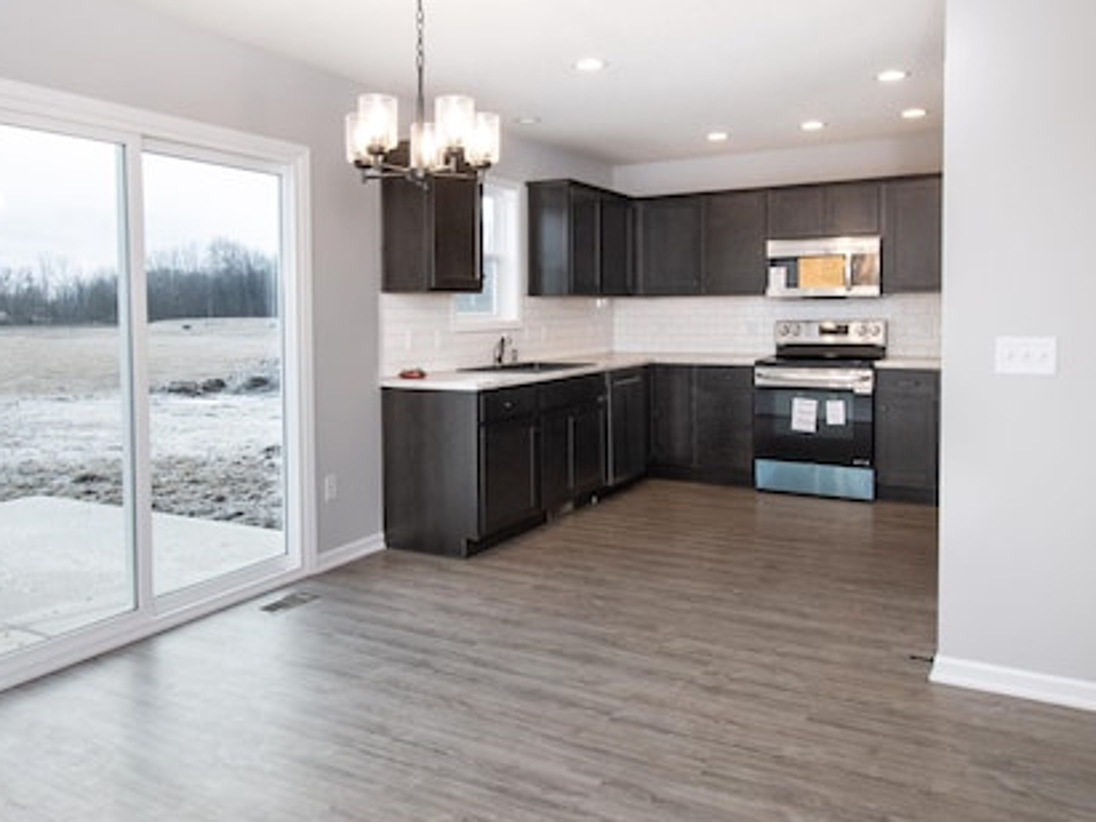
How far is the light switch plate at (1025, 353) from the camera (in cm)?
319.3
